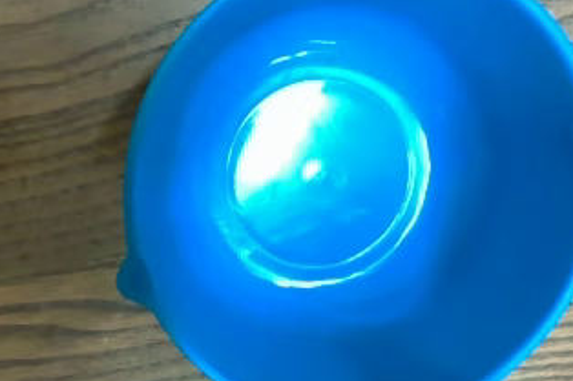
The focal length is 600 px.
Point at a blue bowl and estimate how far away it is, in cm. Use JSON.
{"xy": [376, 135], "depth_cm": 14.2}
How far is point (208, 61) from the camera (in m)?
0.111
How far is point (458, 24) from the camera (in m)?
0.110
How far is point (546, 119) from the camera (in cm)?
11.0
